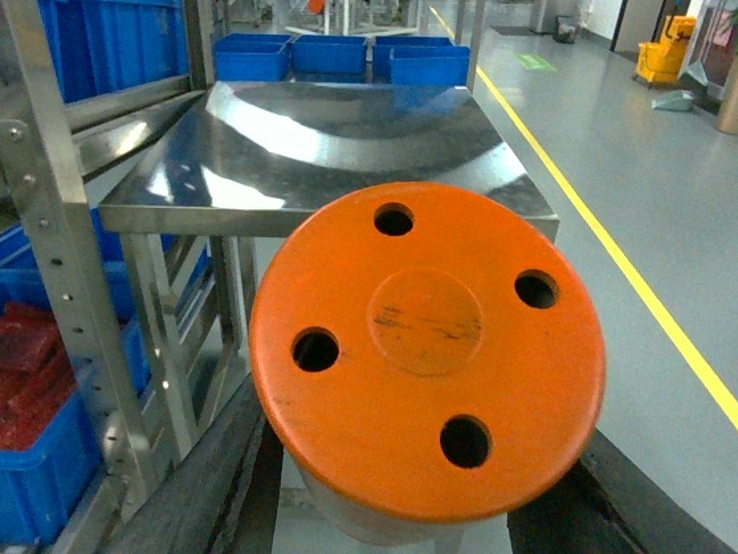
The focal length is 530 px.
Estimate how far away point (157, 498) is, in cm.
6.6
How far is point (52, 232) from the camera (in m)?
0.554
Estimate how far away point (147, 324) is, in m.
0.711
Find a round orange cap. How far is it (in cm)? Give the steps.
Location: (428, 342)
Edges: (266, 272), (590, 434)
Span in pixels = √((590 − 266)² + (434 − 272)²) = 362 px
Real span ≈ 4.4 cm
Depth = focal length × real span / span in pixels = 530 × 4.4 / 362 = 6.4 cm
